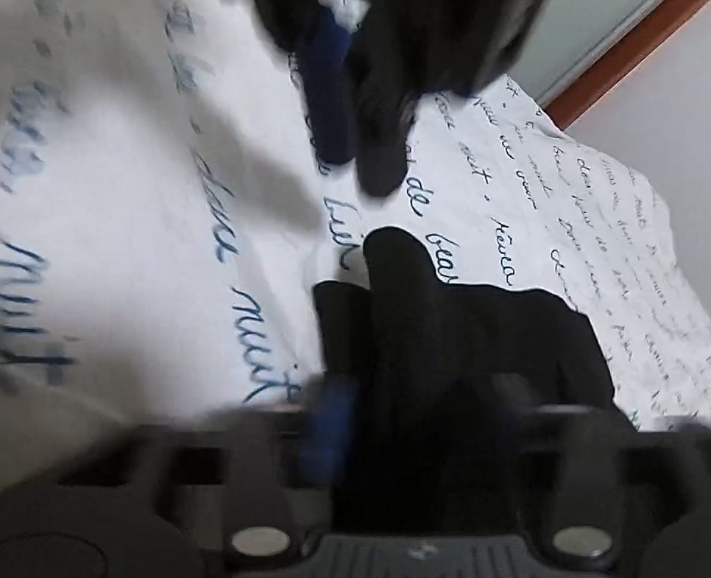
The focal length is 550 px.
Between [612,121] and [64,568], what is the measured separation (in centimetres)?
126.9

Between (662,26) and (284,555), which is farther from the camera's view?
(662,26)

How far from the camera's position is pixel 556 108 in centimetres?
114.4

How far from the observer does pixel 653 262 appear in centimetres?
44.6

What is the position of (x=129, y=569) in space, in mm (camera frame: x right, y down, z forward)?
(-27, 33, 55)

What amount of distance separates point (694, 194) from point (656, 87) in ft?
0.85

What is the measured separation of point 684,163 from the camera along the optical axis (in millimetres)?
976

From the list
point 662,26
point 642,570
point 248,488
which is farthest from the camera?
point 662,26

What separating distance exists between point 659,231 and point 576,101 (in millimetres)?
684

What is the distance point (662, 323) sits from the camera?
356 millimetres

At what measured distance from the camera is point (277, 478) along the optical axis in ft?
0.24

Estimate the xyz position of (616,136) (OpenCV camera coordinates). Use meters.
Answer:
(0.572, -0.336, 1.085)

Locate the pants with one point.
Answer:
(439, 329)

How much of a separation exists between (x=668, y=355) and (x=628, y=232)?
0.15 m

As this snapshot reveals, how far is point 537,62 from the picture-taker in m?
1.04

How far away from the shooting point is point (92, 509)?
6.2 cm

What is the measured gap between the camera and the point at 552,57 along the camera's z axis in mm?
1043
